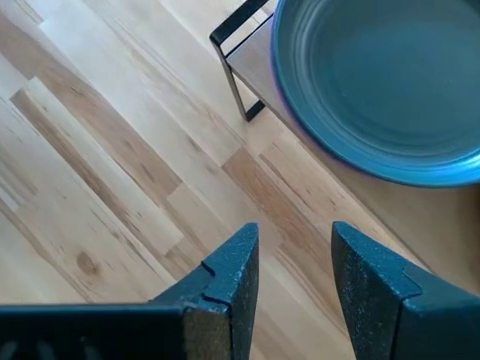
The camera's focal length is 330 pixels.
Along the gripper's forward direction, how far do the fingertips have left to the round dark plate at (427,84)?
I'd say 13.4 cm.

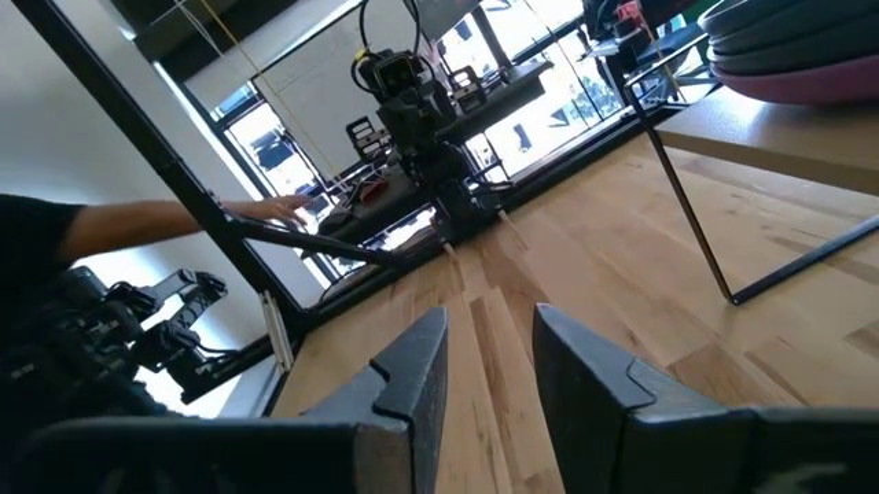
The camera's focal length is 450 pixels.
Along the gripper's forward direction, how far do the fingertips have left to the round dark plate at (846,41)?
I'd say 7.9 cm.

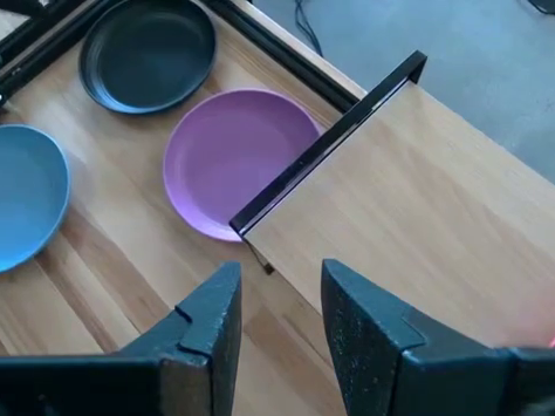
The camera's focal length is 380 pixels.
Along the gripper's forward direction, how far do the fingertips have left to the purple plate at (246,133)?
I'd say 40.2 cm.

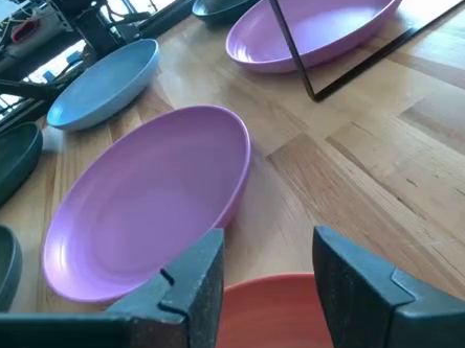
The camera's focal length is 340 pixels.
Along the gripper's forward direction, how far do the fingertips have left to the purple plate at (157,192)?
I'd say 19.1 cm.

